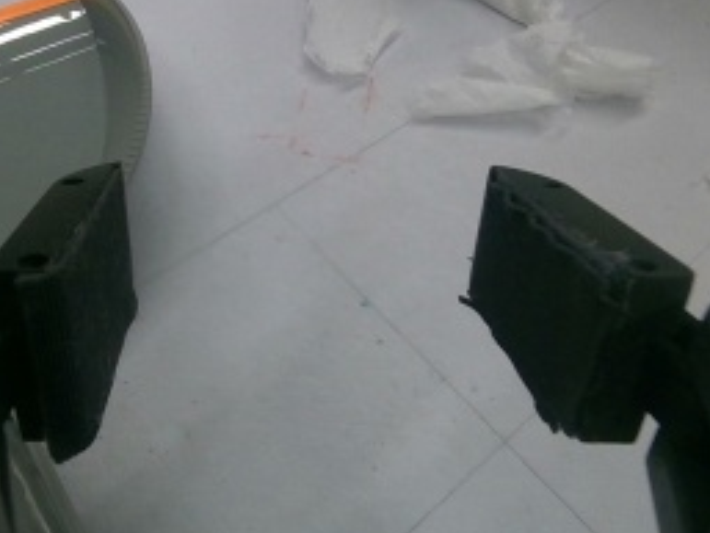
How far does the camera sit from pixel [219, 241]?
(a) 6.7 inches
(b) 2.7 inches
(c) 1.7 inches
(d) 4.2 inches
(a) 6.7 inches

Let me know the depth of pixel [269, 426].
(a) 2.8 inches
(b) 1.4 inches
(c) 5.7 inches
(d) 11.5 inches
(c) 5.7 inches

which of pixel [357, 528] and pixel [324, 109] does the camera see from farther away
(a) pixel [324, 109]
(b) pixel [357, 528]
(a) pixel [324, 109]

